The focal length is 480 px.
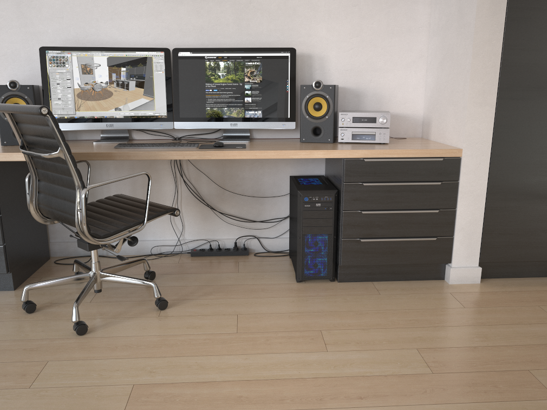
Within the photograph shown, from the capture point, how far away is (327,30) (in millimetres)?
2894

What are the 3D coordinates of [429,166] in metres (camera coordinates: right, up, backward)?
(0.82, 0.20, -2.52)

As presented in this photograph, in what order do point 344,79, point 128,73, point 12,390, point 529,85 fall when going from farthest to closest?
1. point 344,79
2. point 128,73
3. point 529,85
4. point 12,390

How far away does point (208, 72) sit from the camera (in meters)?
2.79

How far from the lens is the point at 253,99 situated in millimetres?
2802

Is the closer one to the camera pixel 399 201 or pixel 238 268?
pixel 399 201

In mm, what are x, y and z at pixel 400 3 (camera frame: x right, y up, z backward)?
(761, 1208, -2885)

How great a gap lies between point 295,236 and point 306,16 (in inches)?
51.8

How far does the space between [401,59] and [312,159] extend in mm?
820

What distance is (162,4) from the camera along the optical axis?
9.19 ft

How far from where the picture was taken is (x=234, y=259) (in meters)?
3.05

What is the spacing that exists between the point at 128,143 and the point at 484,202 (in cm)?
201

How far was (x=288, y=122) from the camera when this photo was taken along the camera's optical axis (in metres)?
2.81

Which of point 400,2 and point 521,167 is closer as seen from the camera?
point 521,167

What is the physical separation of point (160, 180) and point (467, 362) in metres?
2.03

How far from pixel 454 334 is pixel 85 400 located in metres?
1.53

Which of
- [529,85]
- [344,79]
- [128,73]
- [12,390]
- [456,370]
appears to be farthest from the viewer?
[344,79]

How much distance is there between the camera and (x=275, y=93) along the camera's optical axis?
279cm

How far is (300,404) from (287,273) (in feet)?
3.93

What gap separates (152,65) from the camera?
2768 millimetres

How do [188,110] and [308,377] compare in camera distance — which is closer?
[308,377]

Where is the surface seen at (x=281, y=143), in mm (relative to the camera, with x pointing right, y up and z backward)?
(45, 356, -2774)

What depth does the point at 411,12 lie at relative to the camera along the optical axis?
9.52 ft
